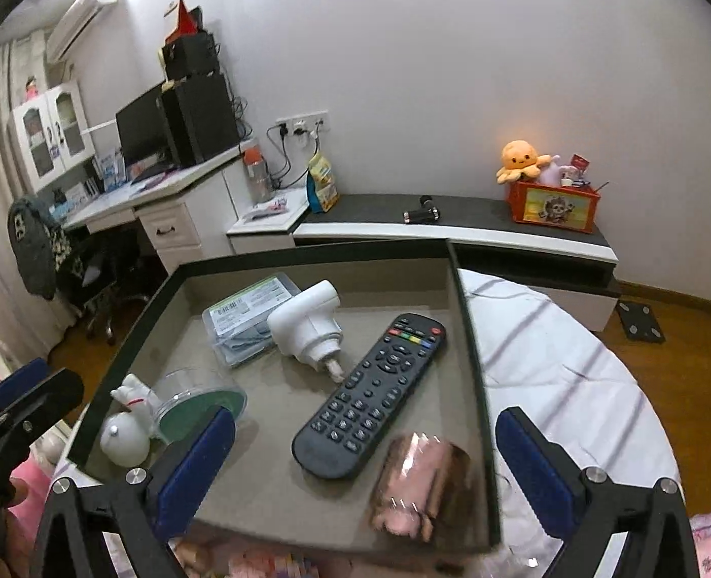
**Question:** Is the shiny pink packet at [420, 486] further back in the scene than the white striped cloth at [547, 359]?
a. Yes b. No
**Answer:** b

**Question:** 10 cm — is the black remote at [375, 395] closer than that to the camera?
a. No b. Yes
**Answer:** a

**Question:** please estimate depth for the point at [394, 204]
a. 230.0 cm b. 120.4 cm c. 33.0 cm d. 63.0 cm
**Answer:** b

**Question:** Quick one: how much further out is the point at [209, 181] than the point at [472, 342]?
a. 180.6 cm b. 365.1 cm c. 89.3 cm d. 738.0 cm
**Answer:** c

**Question:** The point at [440, 88] is further than the point at [400, 245] by how much?
a. 70.6 cm b. 50.0 cm
**Answer:** a

**Question:** Need depth of the point at [487, 568] from the camera.
a. 17.4 cm b. 28.4 cm c. 10.7 cm d. 46.2 cm
**Answer:** c

